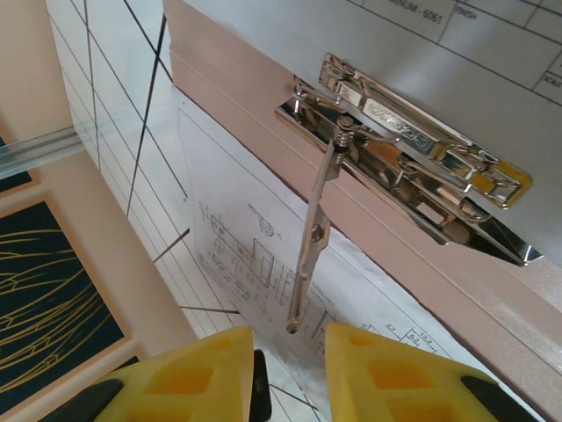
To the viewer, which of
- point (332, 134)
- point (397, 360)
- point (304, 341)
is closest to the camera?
point (397, 360)

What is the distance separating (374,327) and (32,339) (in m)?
0.679

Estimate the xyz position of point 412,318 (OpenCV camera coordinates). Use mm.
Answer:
(56, 44, 147)

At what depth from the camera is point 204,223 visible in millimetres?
309

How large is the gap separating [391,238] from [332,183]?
1.31 inches

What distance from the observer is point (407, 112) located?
10.5 centimetres

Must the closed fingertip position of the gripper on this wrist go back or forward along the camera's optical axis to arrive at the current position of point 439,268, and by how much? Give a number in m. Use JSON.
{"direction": "forward", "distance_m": 0.031}

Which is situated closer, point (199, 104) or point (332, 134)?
point (332, 134)

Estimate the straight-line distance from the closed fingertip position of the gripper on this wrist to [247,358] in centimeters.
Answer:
1.5

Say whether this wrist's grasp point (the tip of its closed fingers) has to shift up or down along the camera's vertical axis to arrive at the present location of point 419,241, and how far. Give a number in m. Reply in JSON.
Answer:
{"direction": "up", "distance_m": 0.025}

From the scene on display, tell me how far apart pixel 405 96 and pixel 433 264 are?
0.060 metres

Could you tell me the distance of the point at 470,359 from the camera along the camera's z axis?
13.2 centimetres

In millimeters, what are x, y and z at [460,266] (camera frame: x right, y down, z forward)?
(61, 18, 116)

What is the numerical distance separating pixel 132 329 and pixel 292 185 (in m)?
0.632

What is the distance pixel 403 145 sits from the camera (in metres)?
0.111

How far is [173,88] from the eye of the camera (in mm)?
226

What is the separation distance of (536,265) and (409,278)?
0.048m

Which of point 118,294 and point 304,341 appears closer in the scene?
point 304,341

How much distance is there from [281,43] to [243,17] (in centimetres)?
2.4

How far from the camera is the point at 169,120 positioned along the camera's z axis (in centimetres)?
26.0

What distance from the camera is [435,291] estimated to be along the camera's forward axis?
0.130 metres

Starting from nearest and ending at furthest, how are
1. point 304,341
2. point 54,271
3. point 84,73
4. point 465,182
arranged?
point 465,182 → point 304,341 → point 84,73 → point 54,271

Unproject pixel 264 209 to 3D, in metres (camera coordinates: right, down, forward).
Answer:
(-0.009, -0.003, 0.205)

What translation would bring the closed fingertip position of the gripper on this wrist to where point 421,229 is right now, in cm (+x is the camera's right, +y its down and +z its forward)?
(4.7, -2.9, 2.8)

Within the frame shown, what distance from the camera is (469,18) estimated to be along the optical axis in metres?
0.081

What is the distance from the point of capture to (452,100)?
0.093m

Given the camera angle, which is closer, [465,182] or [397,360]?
[397,360]
